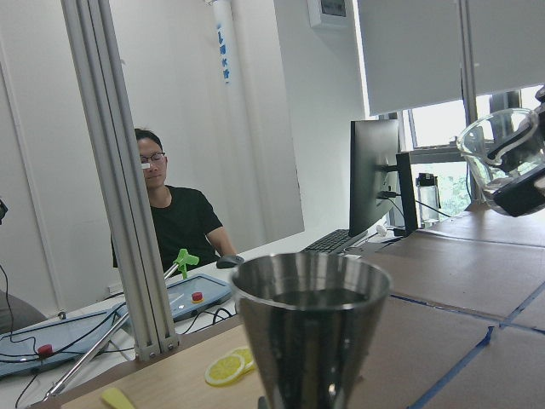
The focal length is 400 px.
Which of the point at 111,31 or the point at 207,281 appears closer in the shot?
the point at 111,31

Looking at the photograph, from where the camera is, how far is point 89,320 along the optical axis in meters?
1.050

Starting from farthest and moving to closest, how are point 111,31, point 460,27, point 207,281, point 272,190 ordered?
point 272,190, point 460,27, point 207,281, point 111,31

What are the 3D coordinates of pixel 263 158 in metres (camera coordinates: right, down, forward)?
(-0.065, -0.337, 2.741)

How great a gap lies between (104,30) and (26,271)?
6.795 feet

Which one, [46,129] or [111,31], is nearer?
[111,31]

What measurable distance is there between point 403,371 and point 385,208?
83.7cm

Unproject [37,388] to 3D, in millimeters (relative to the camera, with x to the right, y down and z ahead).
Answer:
(-479, 370, 799)

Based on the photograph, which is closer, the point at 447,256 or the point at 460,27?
the point at 447,256

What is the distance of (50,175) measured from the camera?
89.13 inches

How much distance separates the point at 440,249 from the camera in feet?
3.276

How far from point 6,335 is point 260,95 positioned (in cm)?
204.2

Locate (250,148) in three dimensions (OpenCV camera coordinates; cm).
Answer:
(-15.6, -41.0, 279.4)

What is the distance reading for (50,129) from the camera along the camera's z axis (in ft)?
7.412

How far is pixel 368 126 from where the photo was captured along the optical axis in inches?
43.99

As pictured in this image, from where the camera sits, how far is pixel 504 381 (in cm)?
47.9

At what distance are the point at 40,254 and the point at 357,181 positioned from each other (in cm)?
196.4

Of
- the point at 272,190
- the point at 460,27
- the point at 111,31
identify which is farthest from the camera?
the point at 272,190

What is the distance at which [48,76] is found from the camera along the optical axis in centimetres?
224.4

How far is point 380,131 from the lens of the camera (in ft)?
3.966

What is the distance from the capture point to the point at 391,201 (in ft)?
4.371

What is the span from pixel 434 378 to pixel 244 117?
2443mm

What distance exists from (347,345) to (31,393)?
0.909m
